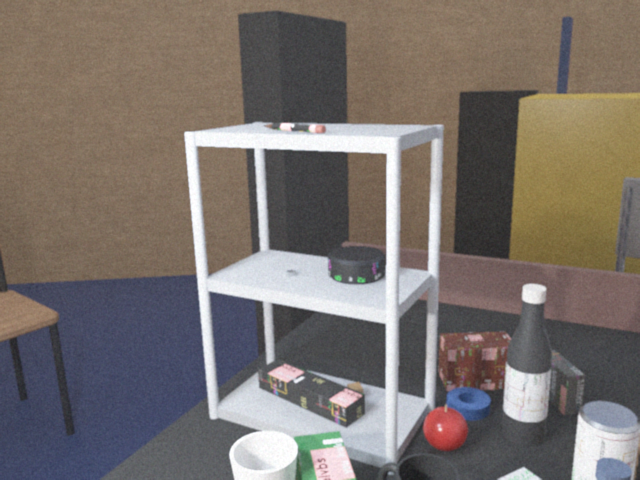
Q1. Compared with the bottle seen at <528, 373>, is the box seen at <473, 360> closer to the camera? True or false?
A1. False

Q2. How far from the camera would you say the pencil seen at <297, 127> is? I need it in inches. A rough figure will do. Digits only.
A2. 30

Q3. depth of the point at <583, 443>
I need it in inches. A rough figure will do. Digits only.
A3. 27

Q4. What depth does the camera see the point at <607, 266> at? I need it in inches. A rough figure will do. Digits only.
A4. 99

